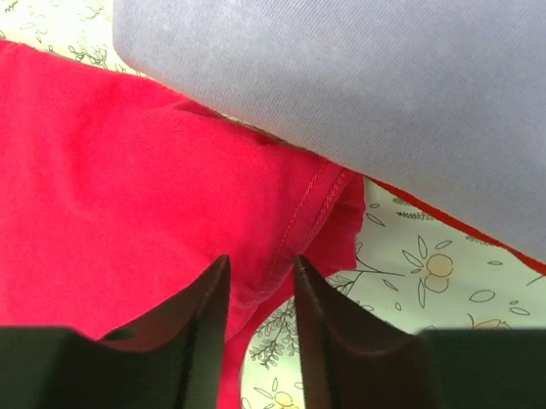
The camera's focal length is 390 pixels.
Query: The point at (274, 188) is how far from the camera (inches)?
Result: 5.8
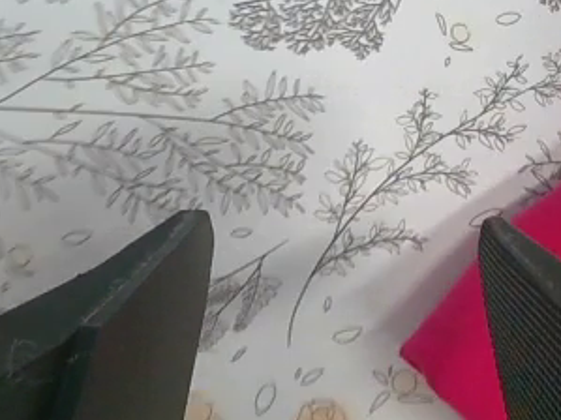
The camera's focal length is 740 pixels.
Query: The point at (256, 85) is how far from the camera (inches)?
Result: 8.6
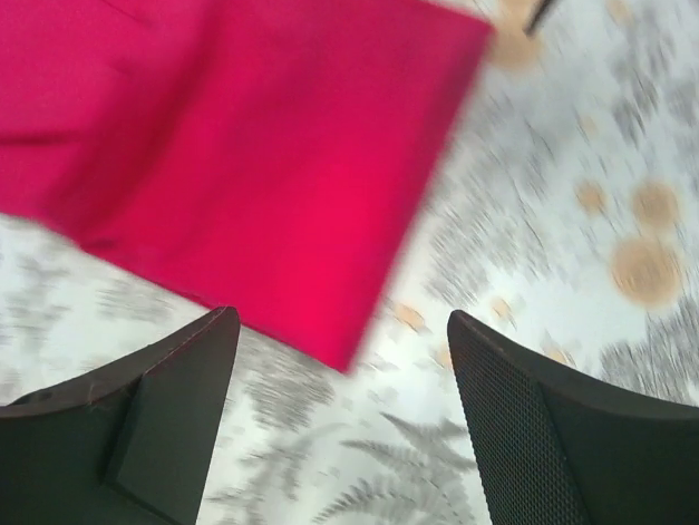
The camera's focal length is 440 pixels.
Query: The point at (435, 295) is how far from the camera (inches)?
Result: 10.2
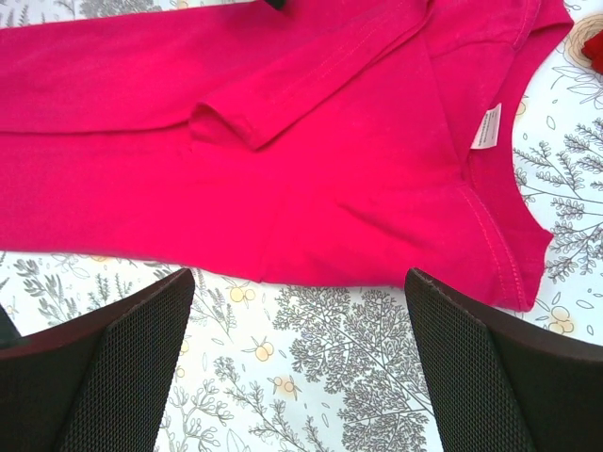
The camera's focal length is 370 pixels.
Query: The point at (219, 193) is how far from the camera (inches)?
Result: 11.3
